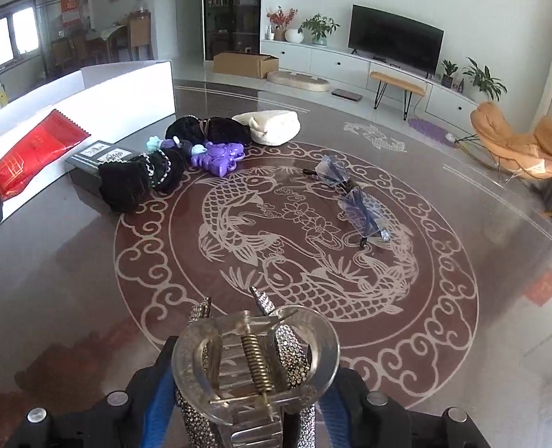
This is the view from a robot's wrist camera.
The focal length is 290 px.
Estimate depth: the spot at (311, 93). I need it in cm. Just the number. 234.8
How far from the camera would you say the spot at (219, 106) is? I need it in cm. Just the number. 48.8
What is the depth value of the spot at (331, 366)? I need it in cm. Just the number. 8.5
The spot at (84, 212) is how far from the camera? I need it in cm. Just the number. 25.1
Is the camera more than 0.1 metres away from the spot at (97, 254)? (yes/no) Yes.
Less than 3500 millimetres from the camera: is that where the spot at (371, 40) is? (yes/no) Yes.
